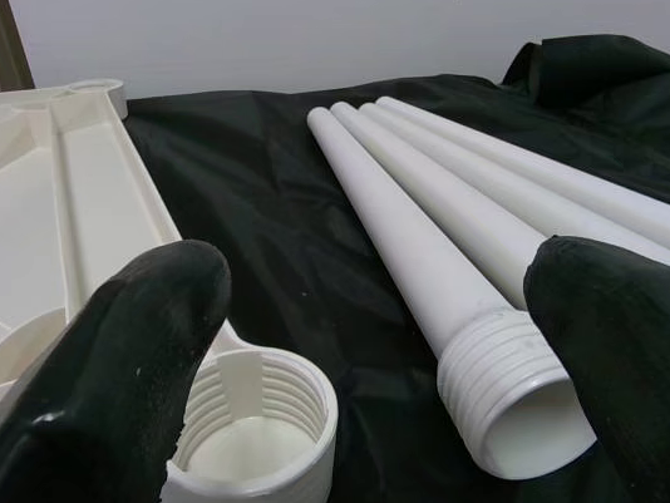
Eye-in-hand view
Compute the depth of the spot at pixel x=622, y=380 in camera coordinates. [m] 0.073 m.
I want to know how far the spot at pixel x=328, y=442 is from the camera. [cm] 12.9 cm.
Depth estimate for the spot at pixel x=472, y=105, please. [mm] 513 mm.
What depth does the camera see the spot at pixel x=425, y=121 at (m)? 0.409 m.
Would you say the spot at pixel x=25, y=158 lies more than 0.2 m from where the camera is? Yes.
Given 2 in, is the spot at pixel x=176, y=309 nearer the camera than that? No.
